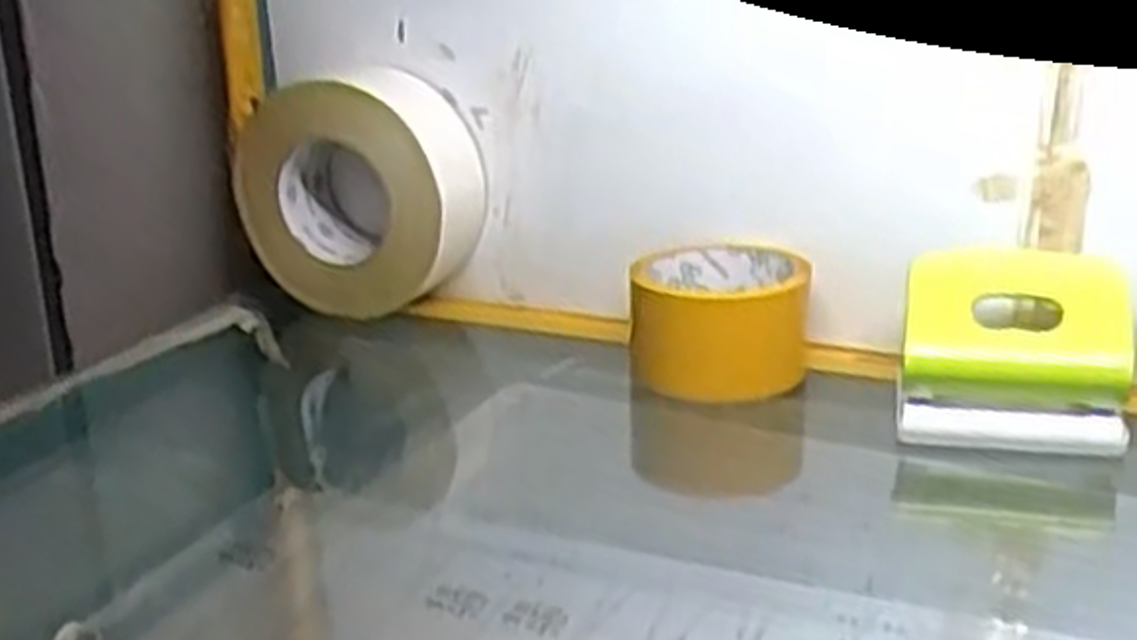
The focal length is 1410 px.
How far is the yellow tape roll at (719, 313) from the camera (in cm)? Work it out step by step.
Edge pixels: (629, 322), (806, 322)
Real size ~ 9.2 cm
Apparent size = 806 - 629 = 177 px
Distance from the camera = focal length * real size / apparent size = 1410 * 9.2 / 177 = 73.3 cm
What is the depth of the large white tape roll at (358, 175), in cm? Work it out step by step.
Edge pixels: (233, 193), (487, 193)
Real size ~ 14.9 cm
Apparent size = 487 - 233 = 254 px
Distance from the camera = focal length * real size / apparent size = 1410 * 14.9 / 254 = 82.7 cm
